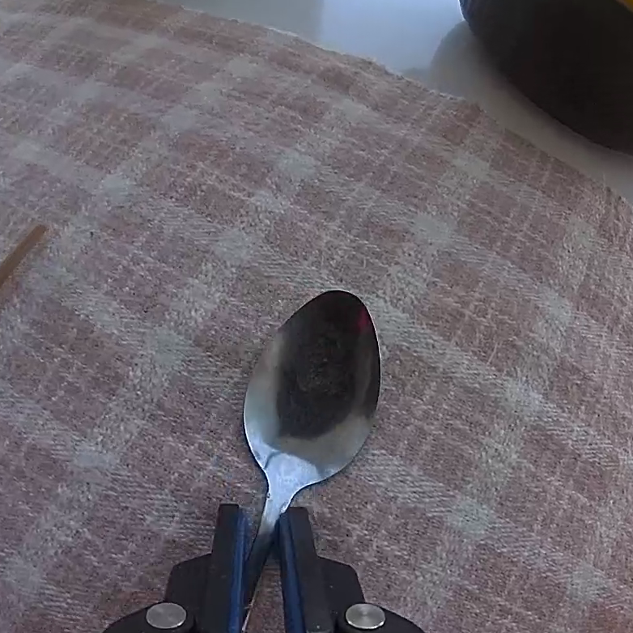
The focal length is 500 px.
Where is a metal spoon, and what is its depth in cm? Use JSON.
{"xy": [313, 384], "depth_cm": 13.2}
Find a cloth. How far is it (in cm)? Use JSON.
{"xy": [583, 409], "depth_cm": 13.3}
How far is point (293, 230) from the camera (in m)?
0.15
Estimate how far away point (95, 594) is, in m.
0.12
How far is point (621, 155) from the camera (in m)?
0.16
